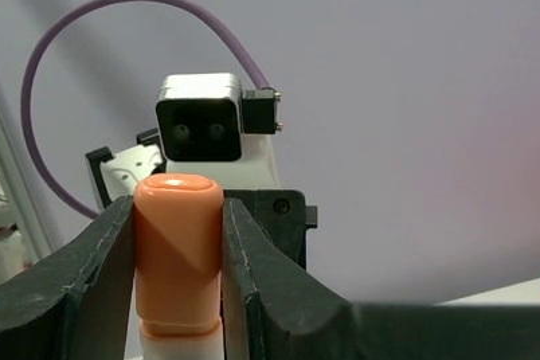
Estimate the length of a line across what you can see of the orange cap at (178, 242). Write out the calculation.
Physical size: about 4.2 cm
Opposite edges: (178, 173), (178, 333)
Size in pixels = 333 - 173 = 160 px
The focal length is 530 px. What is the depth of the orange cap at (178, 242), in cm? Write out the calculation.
Distance = focal length * physical size / size in pixels = 530 * 4.2 / 160 = 13.9 cm
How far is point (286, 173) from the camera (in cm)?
77.9
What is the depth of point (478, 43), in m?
0.729
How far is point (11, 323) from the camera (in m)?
0.061
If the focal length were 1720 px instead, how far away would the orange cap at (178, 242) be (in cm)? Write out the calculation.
Distance = focal length * physical size / size in pixels = 1720 * 4.2 / 160 = 45.1 cm
